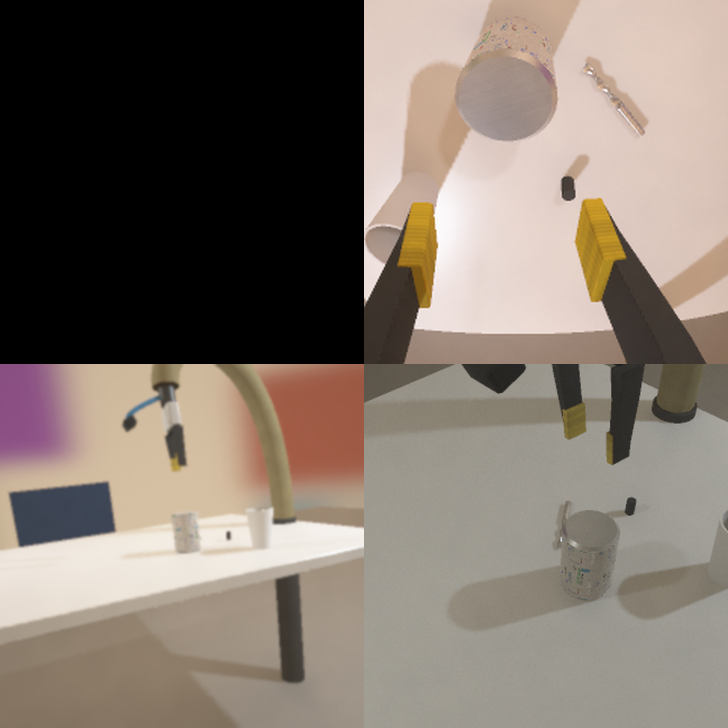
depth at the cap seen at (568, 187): 0.41m
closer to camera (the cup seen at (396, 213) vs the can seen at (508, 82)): The can
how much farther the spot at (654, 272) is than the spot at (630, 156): 0.13m
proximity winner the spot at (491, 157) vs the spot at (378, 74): The spot at (378, 74)
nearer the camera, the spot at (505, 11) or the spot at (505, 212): The spot at (505, 11)
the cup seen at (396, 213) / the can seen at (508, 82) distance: 0.19m
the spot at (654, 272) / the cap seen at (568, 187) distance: 0.24m
